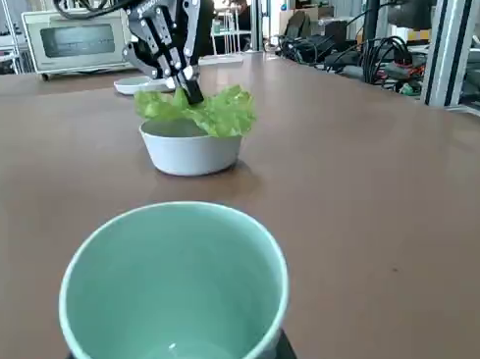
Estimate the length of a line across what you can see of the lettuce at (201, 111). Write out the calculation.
True span: about 12.3 cm
Opposite edges: (139, 114), (255, 110)
Apparent span = sqrt((255 - 139)^2 + (114 - 110)^2) = 116 px
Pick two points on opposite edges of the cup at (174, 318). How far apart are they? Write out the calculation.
True span: about 6.3 cm
Opposite edges: (60, 318), (283, 318)
Apparent span = 283 - 60 = 223 px
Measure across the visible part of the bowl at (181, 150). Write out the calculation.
True span: about 9.8 cm
Opposite edges: (146, 148), (239, 148)
Apparent span = 239 - 146 = 93 px
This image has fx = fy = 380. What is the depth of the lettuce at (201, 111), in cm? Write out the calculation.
Depth = focal length * true span / apparent span = 380 * 12.3 / 116 = 40.3 cm
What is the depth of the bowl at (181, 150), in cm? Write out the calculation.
Depth = focal length * true span / apparent span = 380 * 9.8 / 93 = 40.0 cm
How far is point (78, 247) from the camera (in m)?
0.29
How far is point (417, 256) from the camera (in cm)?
25.6
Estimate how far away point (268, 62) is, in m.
1.26
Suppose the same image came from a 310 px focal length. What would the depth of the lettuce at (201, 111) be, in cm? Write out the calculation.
Depth = focal length * true span / apparent span = 310 * 12.3 / 116 = 32.9 cm
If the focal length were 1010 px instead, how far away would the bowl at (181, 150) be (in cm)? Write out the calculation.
Depth = focal length * true span / apparent span = 1010 * 9.8 / 93 = 106.4 cm
